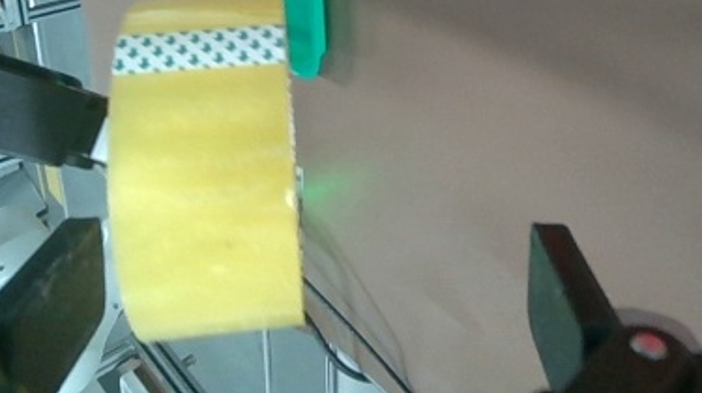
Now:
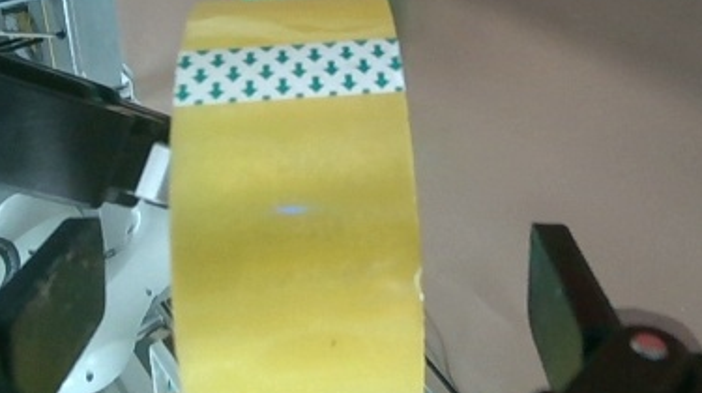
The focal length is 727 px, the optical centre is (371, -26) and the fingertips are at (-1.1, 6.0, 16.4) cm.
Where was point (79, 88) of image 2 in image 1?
[45, 74]
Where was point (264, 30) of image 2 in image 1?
[184, 20]
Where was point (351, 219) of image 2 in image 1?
[241, 155]
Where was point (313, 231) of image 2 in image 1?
[213, 164]
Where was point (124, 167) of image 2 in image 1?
[81, 135]
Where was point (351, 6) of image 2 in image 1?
[252, 1]
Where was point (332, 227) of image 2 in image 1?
[227, 160]
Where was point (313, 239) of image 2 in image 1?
[213, 170]
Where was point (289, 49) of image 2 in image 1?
[200, 33]
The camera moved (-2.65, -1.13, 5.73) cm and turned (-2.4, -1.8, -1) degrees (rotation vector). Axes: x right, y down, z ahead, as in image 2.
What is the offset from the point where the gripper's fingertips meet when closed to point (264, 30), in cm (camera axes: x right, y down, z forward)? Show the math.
In image 1: (184, 20)
Lens distortion: small
Corrected for the turn = (184, 20) rotated by (2.4, 1.8, 1) degrees = (208, -14)
Shift in x = 208 - 264 = -56 px
Pixels from centre = 208 - 371 = -163 px
Depth = (focal length * move right - pixels from centre * move ahead) / shift = (727 * (-2.65) - (-163) * 5.73) / (-56) = (-1926.55 - (-933.99)) / (-56) = -992.56 / (-56) = 17.7 cm
Right of the camera = (x - centre x) * depth / focal length = (264 - 371) * 17.7 / 727 = -2.6 cm
Down from the camera = (y - centre y) * depth / focal length = (30 - (-26)) * 17.7 / 727 = 1.4 cm
From the fingertips = (right, down, depth) - fingertips = (-2.6, 1.4, 17.7) - (-1.1, 6.0, 16.4) = (-1.5, -4.6, 1.3) cm
Between the fingers? no
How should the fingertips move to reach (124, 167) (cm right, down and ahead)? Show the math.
In image 1: (81, 135)
Lens distortion: small
Corrected for the turn = (81, 135) rotated by (2.4, 1.8, 1) degrees = (107, 97)
Shift in y = 97 - 167 = -70 px
Pixels from centre = 97 - (-26) = 123 px
Depth = (focal length * move down - pixels from centre * move ahead) / shift = (727 * (-1.13) - 123 * 5.73) / (-70) = (-821.51 - 704.79) / (-70) = -1526.3 / (-70) = 21.8 cm
Right of the camera = (x - centre x) * depth / focal length = (124 - 371) * 21.8 / 727 = -7.4 cm
Down from the camera = (y - centre y) * depth / focal length = (167 - (-26)) * 21.8 / 727 = 5.8 cm
From the fingertips = (right, down, depth) - fingertips = (-7.4, 5.8, 21.8) - (-1.1, 6.0, 16.4) = (-6.3, -0.2, 5.4) cm
Between the fingers? no
